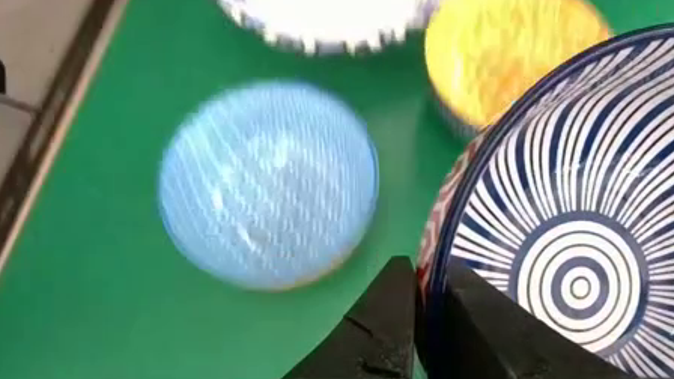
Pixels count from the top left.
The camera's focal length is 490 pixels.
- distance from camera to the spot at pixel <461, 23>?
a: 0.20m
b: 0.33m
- b
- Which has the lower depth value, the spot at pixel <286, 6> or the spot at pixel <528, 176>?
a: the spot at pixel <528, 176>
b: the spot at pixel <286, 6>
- a
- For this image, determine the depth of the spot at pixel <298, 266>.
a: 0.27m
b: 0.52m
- a
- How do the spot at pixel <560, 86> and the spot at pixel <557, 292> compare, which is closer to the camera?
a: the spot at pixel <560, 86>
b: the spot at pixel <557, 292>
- a
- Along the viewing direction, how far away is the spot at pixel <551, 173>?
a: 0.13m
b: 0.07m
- a
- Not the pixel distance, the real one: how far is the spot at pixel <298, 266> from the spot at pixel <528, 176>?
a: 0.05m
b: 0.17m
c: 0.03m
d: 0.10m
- b
